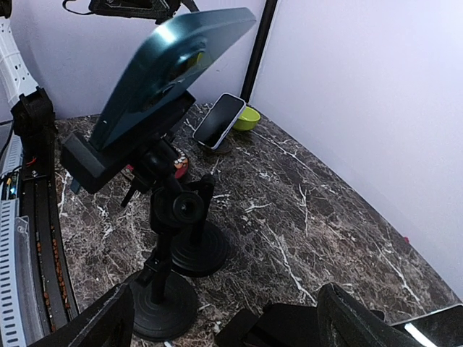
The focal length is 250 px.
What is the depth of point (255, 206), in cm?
50.9
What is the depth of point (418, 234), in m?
0.515
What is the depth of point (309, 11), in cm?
66.0
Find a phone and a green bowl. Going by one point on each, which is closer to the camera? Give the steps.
Phone: at (227, 108), depth ≈ 60.9 cm
Green bowl: at (249, 117), depth ≈ 77.2 cm
Comparison: 60.9 < 77.2
Answer: phone
